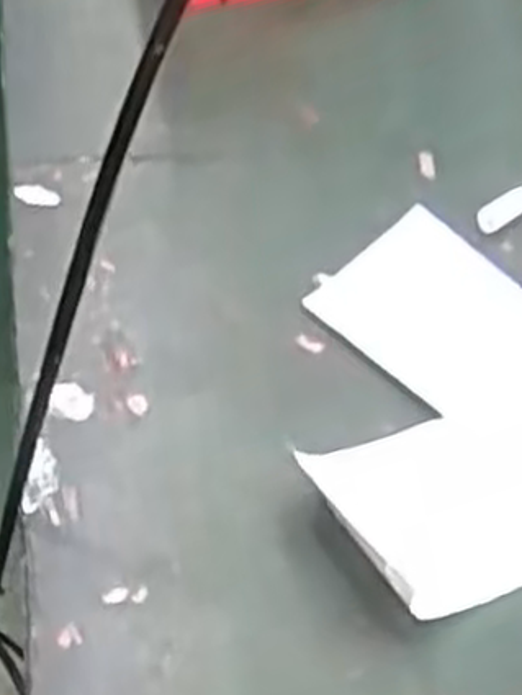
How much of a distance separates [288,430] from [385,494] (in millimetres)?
63

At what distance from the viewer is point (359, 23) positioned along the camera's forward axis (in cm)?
78.3

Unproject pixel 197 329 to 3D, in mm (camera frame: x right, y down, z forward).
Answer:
(-36, -9, 684)

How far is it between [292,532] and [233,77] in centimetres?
28.5

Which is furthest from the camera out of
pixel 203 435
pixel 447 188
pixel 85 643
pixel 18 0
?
pixel 18 0

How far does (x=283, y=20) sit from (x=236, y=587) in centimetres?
36.8

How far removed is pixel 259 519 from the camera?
24.36 inches

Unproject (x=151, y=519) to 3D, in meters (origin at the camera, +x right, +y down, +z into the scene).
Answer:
(-0.056, 0.088, 0.619)

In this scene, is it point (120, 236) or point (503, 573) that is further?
point (120, 236)

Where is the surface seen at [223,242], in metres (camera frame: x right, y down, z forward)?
(-0.022, -0.059, 0.710)

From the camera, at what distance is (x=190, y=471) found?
2.085 feet

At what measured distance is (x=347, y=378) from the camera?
669mm

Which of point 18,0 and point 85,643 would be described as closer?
point 85,643

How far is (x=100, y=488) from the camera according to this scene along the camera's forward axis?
626 mm

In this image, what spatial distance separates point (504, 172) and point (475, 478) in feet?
0.629

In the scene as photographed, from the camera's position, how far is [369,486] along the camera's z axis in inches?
24.51

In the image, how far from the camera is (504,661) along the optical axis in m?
0.600

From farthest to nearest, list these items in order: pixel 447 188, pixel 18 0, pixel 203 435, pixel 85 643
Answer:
pixel 18 0 → pixel 447 188 → pixel 203 435 → pixel 85 643

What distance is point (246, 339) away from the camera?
681 mm

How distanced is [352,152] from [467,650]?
0.301 meters

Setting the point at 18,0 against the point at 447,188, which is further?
the point at 18,0

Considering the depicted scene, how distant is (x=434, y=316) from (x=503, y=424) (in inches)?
2.85

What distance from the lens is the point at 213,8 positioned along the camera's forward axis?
0.777m
